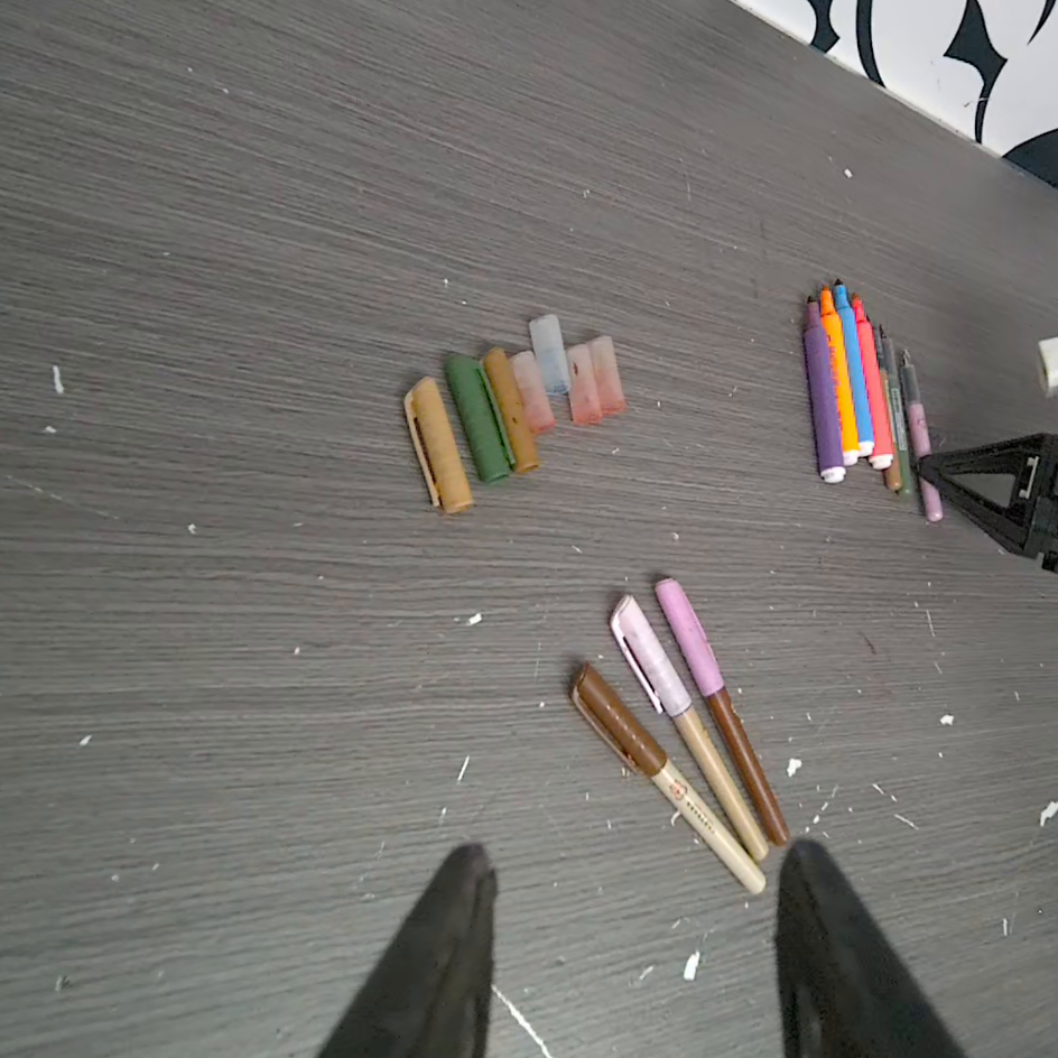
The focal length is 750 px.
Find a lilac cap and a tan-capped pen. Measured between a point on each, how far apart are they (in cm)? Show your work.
Lilac cap: pixel (675, 601), depth ≈ 38.0 cm
Tan-capped pen: pixel (593, 695), depth ≈ 34.2 cm
Gap across the image ≈ 5.2 cm
Depth gap = 38.0 − 34.2 = 3.8 cm
Total distance = √(gap across the image² + depth gap²) = √(5.2² + 3.8²) = 6.4 cm
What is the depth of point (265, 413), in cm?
31.1
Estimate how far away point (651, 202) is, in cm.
47.1
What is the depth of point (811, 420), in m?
0.493
